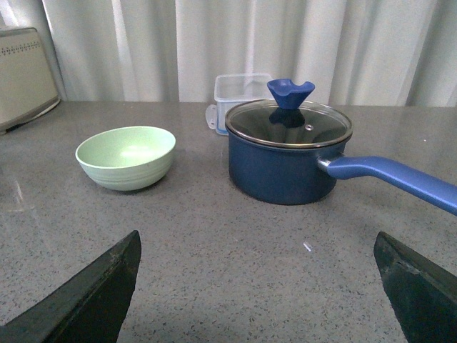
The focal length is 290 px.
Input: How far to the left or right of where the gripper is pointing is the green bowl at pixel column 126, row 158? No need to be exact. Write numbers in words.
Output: seventeen centimetres left
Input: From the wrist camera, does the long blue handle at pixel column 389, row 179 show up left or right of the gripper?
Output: right
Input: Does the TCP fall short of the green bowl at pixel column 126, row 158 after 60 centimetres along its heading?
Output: no
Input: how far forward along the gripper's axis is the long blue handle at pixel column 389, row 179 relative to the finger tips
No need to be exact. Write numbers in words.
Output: fifteen centimetres
